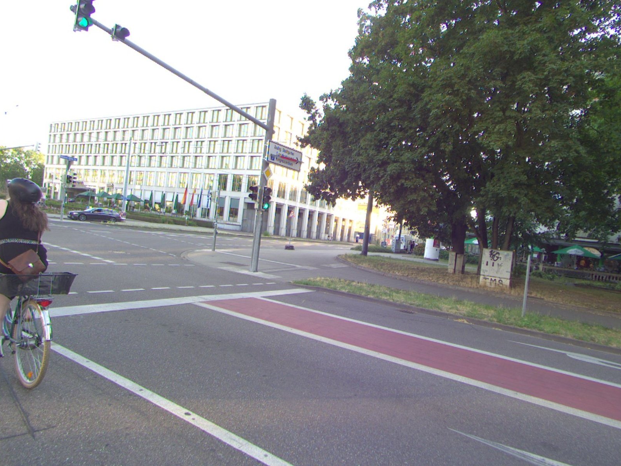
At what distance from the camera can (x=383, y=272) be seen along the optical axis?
18044mm

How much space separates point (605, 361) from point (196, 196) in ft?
253

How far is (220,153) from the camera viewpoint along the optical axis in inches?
2960

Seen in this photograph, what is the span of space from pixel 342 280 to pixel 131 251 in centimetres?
902

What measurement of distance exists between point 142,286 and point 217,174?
6893 cm

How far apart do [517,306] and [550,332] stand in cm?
409

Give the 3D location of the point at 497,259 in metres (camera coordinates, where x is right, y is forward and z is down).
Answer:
(7.67, 15.43, 1.03)

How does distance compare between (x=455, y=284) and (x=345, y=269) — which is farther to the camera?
(x=345, y=269)

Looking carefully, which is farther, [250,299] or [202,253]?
[202,253]

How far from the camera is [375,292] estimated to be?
12507mm

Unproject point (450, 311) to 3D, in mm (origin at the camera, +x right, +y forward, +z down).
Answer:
(3781, 10219, 2033)

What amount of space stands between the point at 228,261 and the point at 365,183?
23.1 ft

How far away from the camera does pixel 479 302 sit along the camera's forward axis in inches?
503

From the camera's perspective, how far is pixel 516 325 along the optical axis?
9.21m

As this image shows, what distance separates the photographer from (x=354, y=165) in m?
16.3

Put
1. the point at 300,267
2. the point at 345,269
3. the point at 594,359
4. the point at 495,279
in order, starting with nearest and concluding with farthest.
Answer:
the point at 594,359
the point at 495,279
the point at 300,267
the point at 345,269

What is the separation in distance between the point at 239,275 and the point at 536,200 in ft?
33.8

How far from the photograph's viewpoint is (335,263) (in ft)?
69.3

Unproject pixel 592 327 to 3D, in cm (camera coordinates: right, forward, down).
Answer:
(774, 1021, 249)

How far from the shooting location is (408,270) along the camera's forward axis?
19.2 meters

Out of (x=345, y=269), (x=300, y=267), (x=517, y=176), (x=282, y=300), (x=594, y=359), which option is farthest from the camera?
(x=345, y=269)

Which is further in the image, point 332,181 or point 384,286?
point 332,181

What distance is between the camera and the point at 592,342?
8295mm
